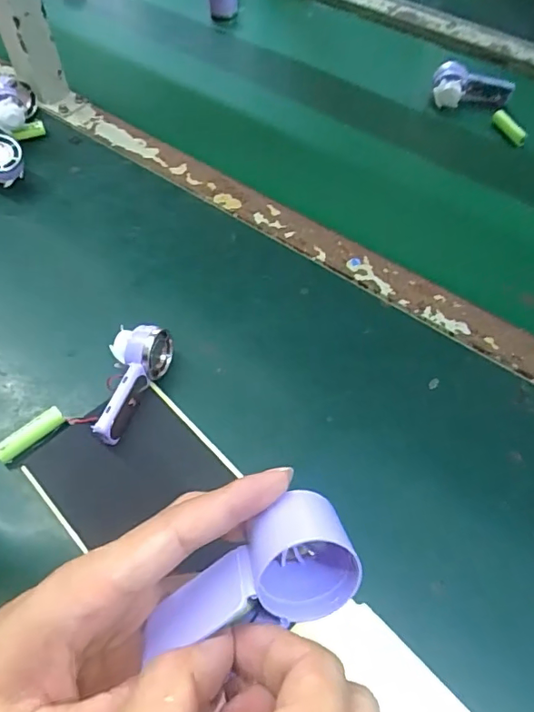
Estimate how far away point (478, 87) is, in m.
0.57
